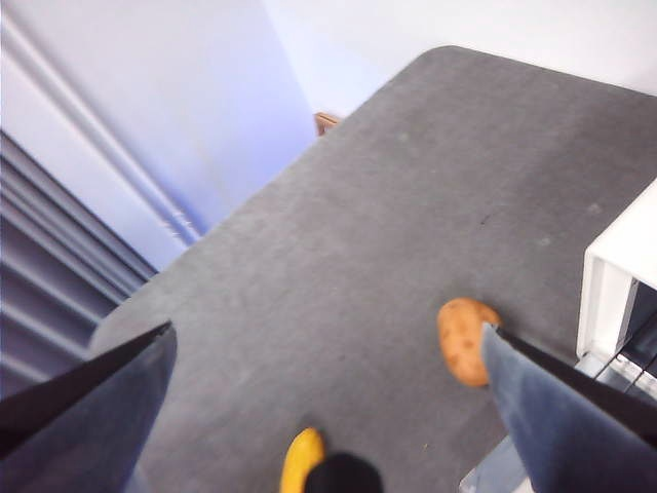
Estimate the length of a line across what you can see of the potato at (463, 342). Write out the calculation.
Actual size ≈ 7.9 cm
Edge pixels: (456, 378), (473, 299)
Apparent size = √((473 − 456)² + (378 − 299)²) = 81 px
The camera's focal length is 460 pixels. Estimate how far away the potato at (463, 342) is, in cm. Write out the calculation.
Distance = focal length × actual size ÷ apparent size = 460 × 7.9 ÷ 81 = 44.9 cm
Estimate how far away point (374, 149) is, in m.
0.71
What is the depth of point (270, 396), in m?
0.52
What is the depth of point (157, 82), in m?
1.14
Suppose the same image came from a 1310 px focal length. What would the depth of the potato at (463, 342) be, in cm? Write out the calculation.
Distance = focal length × actual size ÷ apparent size = 1310 × 7.9 ÷ 81 = 127.8 cm
